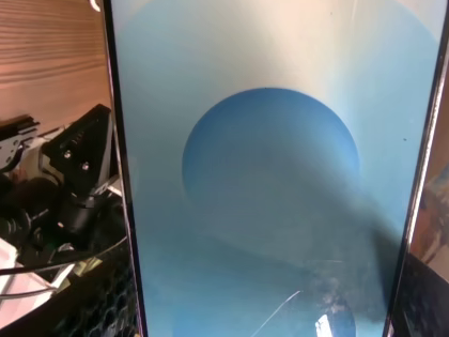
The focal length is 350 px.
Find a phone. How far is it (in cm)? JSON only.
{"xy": [278, 49], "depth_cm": 7.1}
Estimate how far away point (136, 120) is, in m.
0.076
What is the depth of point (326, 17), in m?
0.068
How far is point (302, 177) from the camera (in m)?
0.080
